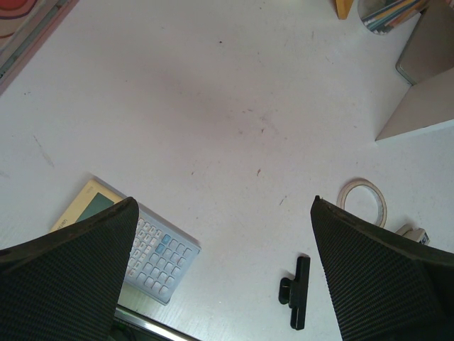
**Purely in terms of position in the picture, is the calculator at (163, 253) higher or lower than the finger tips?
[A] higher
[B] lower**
[B] lower

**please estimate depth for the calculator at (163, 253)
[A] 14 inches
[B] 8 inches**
[A] 14 inches

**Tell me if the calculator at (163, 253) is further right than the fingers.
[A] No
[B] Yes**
[A] No

